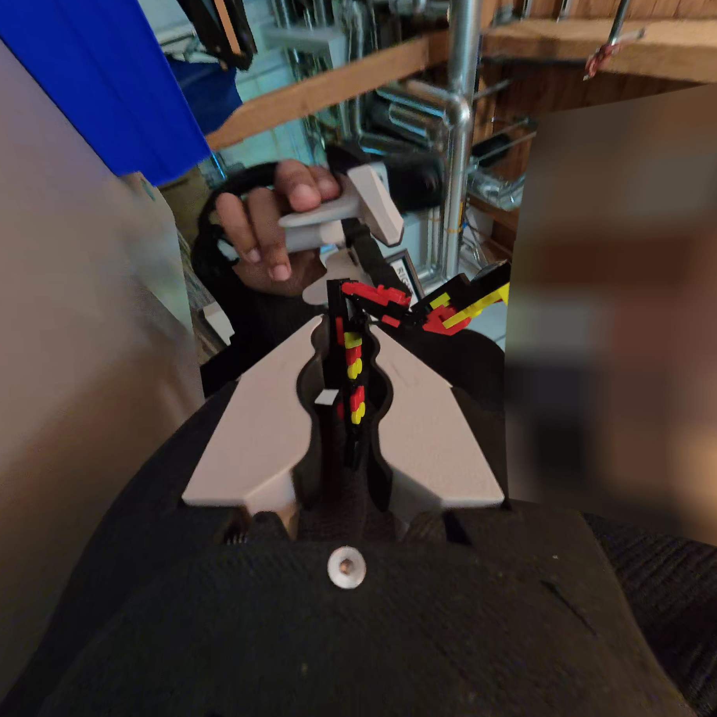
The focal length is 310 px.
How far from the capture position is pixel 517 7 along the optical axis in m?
2.450

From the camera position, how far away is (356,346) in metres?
0.147

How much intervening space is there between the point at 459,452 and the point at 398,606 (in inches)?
1.42

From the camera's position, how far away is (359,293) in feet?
0.466

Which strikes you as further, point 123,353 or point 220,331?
point 220,331

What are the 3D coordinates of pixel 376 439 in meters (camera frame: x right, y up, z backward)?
(0.005, -0.020, -0.078)

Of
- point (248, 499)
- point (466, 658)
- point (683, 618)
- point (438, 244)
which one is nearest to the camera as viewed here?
point (466, 658)

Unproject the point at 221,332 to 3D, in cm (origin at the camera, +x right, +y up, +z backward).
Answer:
(-129.1, 25.0, -293.6)

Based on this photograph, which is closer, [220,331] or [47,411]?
[47,411]

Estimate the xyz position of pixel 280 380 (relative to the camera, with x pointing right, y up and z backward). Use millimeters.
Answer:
(-24, -7, -95)

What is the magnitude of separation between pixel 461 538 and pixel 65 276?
0.739 feet

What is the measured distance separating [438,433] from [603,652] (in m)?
0.044

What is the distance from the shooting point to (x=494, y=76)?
8.958 ft

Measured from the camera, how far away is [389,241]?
139 millimetres

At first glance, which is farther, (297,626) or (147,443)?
(147,443)

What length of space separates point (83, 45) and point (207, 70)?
156.4 cm

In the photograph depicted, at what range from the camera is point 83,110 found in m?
0.271

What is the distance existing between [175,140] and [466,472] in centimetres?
40.8

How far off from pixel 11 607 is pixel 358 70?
3.206 meters

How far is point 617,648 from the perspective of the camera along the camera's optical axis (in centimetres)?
4.7

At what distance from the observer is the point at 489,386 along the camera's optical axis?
0.321 metres

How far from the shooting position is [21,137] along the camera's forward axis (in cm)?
19.1

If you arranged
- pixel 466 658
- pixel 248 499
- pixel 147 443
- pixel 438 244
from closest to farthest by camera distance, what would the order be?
1. pixel 466 658
2. pixel 248 499
3. pixel 147 443
4. pixel 438 244
